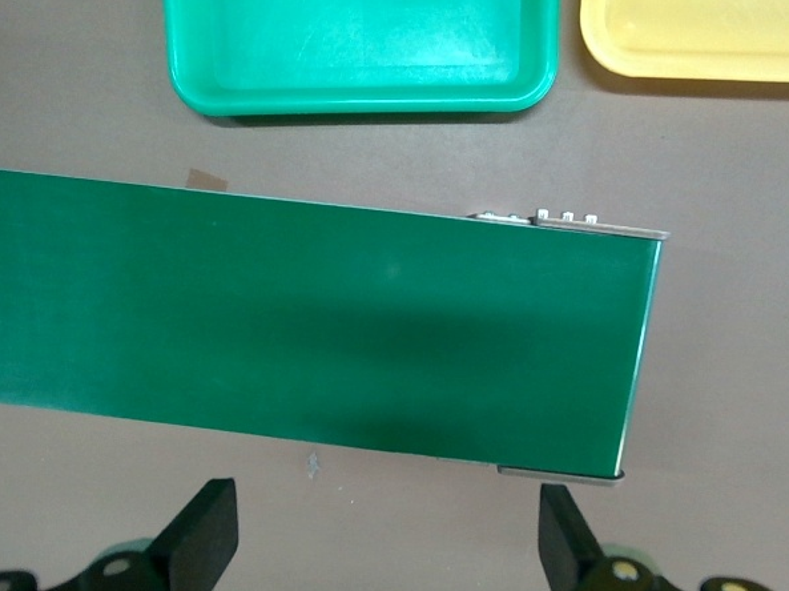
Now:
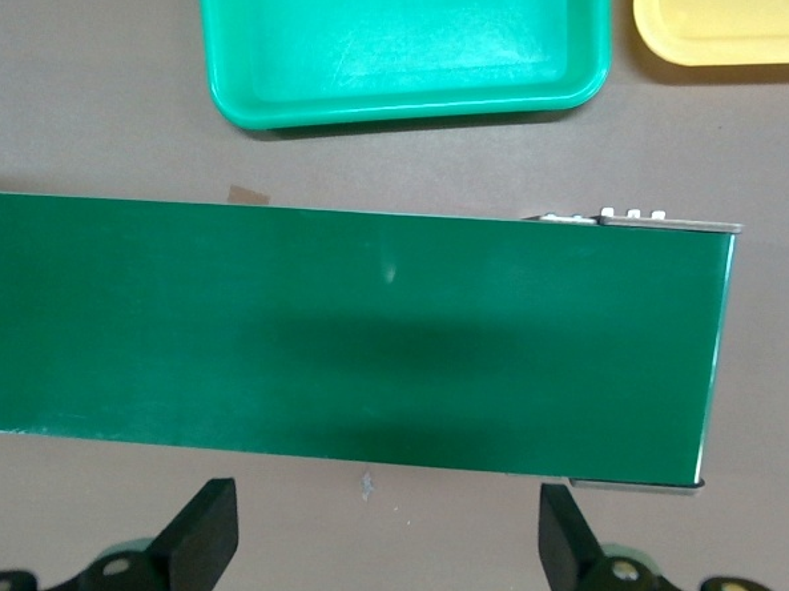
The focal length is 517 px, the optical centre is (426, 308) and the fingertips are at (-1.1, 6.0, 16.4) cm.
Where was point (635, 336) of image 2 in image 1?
[563, 333]
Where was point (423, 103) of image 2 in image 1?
[380, 98]
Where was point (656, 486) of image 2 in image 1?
[578, 476]
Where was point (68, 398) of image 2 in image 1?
[25, 369]
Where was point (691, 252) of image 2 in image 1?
[619, 256]
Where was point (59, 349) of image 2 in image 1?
[17, 320]
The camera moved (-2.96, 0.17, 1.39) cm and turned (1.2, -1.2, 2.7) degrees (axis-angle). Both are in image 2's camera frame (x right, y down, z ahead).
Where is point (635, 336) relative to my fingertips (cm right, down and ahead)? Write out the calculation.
Match in image 1: (563, 333)
Lens distortion: small
With the camera's turn undone = (563, 333) rotated by (-1.2, 1.2, -2.7) degrees = (576, 337)
Shift in x = 576 - 635 = -59 px
Pixels from centre = 576 - 426 = 150 px
Depth = (focal length · move right - pixels from centre · move ahead) / shift = (517 · (-2.96) - 150 · 1.39) / (-59) = (-1530.32 - 208.5) / (-59) = -1738.82 / (-59) = 29.5 cm
Right of the camera = (x - centre x) · depth / focal length = (635 - 426) · 29.5 / 517 = 11.9 cm
Down from the camera = (y - centre y) · depth / focal length = (336 - 308) · 29.5 / 517 = 1.6 cm
From the fingertips = (right, down, depth) - fingertips = (11.9, 1.6, 29.5) - (-1.1, 6.0, 16.4) = (13.0, -4.4, 13.1) cm
Would closing now pinch that exact spot? no
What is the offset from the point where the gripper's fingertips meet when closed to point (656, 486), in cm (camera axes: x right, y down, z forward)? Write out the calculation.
Match in image 1: (578, 476)
Lens distortion: small
With the camera's turn undone = (578, 476) rotated by (-1.2, 1.2, -2.7) degrees = (599, 481)
Shift in x = 599 - 656 = -57 px
Pixels from centre = 599 - 426 = 173 px
Depth = (focal length · move right - pixels from centre · move ahead) / shift = (517 · (-2.96) - 173 · 1.39) / (-57) = (-1530.32 - 240.47) / (-57) = -1770.79 / (-57) = 31.1 cm
Right of the camera ≈ 14.0 cm
Down from the camera ≈ 10.8 cm
From the fingertips = (right, down, depth) - fingertips = (14.0, 10.8, 31.1) - (-1.1, 6.0, 16.4) = (15.1, 4.8, 14.7) cm
Would closing now pinch that exact spot? no
